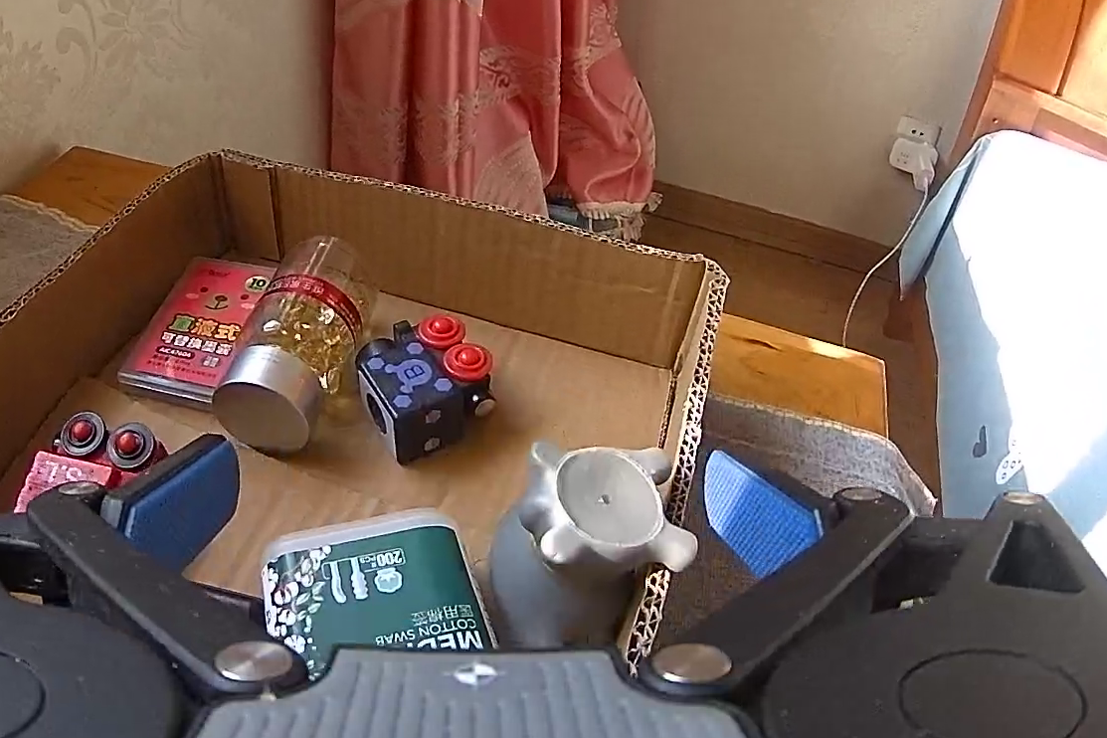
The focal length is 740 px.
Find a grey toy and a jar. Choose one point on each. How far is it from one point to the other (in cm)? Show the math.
Grey toy: pixel (568, 551), depth ~ 17.4 cm
Jar: pixel (302, 331), depth ~ 28.1 cm
Gap across the image ~ 10.0 cm
Depth gap = 28.1 - 17.4 = 10.7 cm
Distance = sqrt(gap across the image**2 + depth gap**2) = sqrt(10.0**2 + 10.7**2) = 14.6 cm
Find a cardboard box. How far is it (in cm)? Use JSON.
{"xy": [596, 331], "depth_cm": 33.9}
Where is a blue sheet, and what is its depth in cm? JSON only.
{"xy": [1043, 331], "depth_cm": 66.6}
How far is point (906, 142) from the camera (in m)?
1.206
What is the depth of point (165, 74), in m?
0.608
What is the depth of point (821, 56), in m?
1.195
